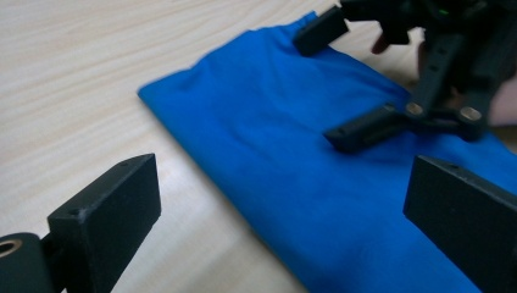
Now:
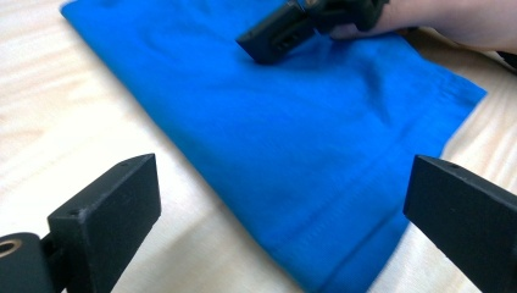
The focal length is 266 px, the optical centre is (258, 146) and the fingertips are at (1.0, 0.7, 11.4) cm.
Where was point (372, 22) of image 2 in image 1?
[477, 135]
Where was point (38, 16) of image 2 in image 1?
[113, 95]
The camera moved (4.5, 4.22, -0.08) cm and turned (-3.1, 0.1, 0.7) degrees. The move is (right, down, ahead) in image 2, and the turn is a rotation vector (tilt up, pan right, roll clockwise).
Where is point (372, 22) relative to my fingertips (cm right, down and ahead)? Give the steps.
In image 1: (477, 135)
Lens distortion: small
With the camera's turn undone = (477, 135) rotated by (3.1, -0.1, -0.7) degrees = (477, 118)
Disparity in x = 477 − 372 = 105 px
Pixels from centre = 477 − 258 = 219 px
Depth = (focal length × move right − pixels from centre × move ahead) ÷ disparity = (266 × 4.5 − 219 × (-0.08)) ÷ 105 = (1197 − (-17.52)) ÷ 105 = 1214.52 ÷ 105 = 11.6 cm
Right of the camera = (x − centre x) × depth ÷ focal length = (372 − 258) × 11.6 ÷ 266 = 5.0 cm
Down from the camera = (y − centre y) × depth ÷ focal length = (22 − 146) × 11.6 ÷ 266 = -5.4 cm
From the fingertips = (right, down, depth) − fingertips = (5.0, -5.4, 11.6) − (1.0, 0.7, 11.4) = (4.0, -6.1, 0.2) cm
If I closed now, would that point be between the fingertips? no
